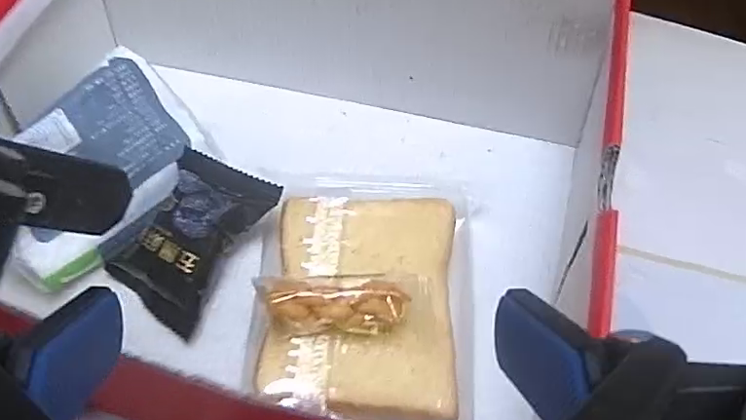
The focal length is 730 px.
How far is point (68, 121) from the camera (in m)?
0.317
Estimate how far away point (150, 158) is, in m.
0.340
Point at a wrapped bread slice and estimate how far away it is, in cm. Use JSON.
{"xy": [377, 235], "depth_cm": 31.5}
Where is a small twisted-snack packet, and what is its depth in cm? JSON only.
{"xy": [333, 303], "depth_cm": 27.2}
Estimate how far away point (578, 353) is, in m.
0.099
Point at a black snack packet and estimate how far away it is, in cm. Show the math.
Position in the image: (187, 235)
Edges: (145, 305), (233, 168)
Span in the image = √((233 − 145)² + (305 − 168)²) = 163 px
Actual span ≈ 7.5 cm
Depth = focal length × actual span ÷ span in the image = 730 × 7.5 ÷ 163 = 33.6 cm
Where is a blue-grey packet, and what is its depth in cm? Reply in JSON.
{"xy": [124, 137], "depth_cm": 33.2}
